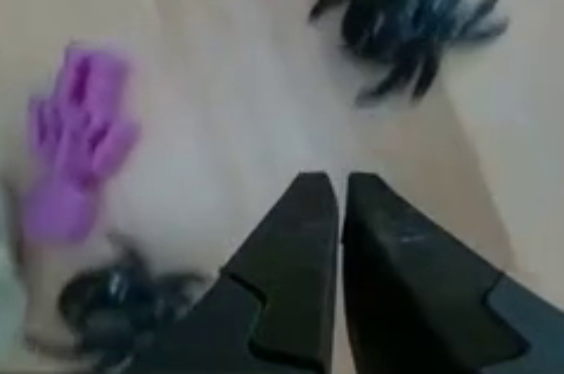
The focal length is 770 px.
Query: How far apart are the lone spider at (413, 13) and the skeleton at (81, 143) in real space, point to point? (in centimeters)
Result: Going straight from the lone spider to the skeleton covers 6.1 centimeters.
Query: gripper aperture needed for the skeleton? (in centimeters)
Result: Width-wise, the skeleton comes in at 1.7 centimeters.
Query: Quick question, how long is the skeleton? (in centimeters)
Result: The physical length of the skeleton comes to roughly 3.4 centimeters.
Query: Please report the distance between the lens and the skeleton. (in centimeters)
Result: Measured from the camera, the skeleton is 13.2 centimeters away.
